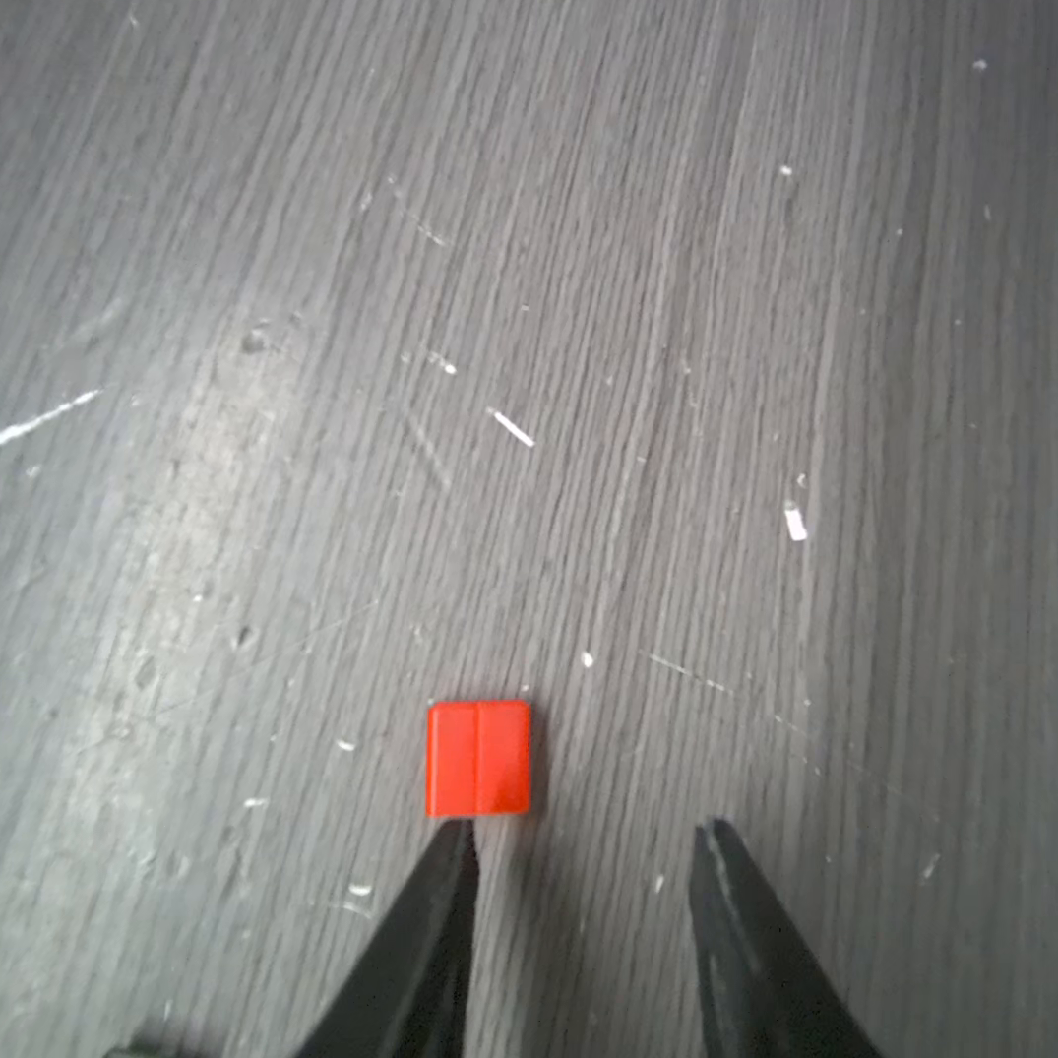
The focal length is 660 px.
Does the small red cap stretch wider than 0.04 m?
Answer:
no
Estimate how far from the lens the worktop is.
Answer:
0.139 m
